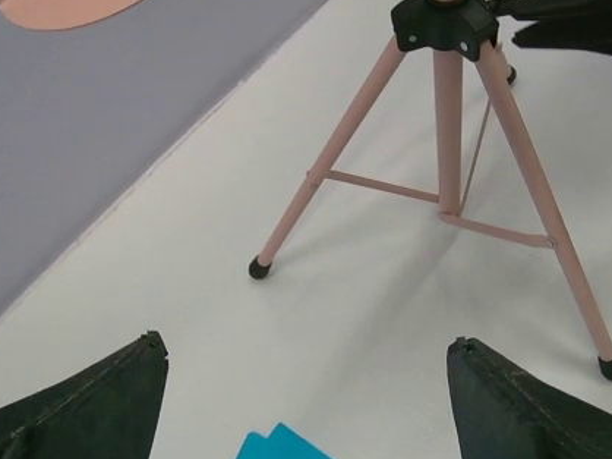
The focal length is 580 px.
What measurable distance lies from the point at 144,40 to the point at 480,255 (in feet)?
1.331

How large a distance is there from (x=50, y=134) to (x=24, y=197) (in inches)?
2.82

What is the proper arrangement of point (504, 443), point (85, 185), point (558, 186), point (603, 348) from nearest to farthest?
point (504, 443) < point (603, 348) < point (558, 186) < point (85, 185)

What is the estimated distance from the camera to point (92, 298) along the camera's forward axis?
2.048 feet

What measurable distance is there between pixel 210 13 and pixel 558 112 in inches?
15.44

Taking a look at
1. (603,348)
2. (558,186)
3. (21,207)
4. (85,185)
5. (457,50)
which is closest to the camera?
(457,50)

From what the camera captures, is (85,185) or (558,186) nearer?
(558,186)

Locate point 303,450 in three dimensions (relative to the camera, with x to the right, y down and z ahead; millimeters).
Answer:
(-2, 195, 492)

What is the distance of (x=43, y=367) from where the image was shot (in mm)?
597

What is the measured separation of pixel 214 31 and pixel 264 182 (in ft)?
0.599

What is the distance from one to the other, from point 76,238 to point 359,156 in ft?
1.100

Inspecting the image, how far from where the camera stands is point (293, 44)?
739mm

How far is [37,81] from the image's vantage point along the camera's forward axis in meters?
0.554

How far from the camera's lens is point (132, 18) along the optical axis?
1.951ft

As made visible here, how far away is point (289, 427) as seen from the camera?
505 mm

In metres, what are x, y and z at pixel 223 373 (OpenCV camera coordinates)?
(-0.079, 0.139, 0.546)

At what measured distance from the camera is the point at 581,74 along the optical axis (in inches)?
24.33

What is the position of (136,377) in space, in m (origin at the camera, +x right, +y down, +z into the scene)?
(-0.038, 0.033, 0.128)

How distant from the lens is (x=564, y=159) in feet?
1.879

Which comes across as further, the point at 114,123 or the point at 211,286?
the point at 114,123

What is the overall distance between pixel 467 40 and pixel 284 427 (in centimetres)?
35.3

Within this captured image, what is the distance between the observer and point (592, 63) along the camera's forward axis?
62.1 centimetres
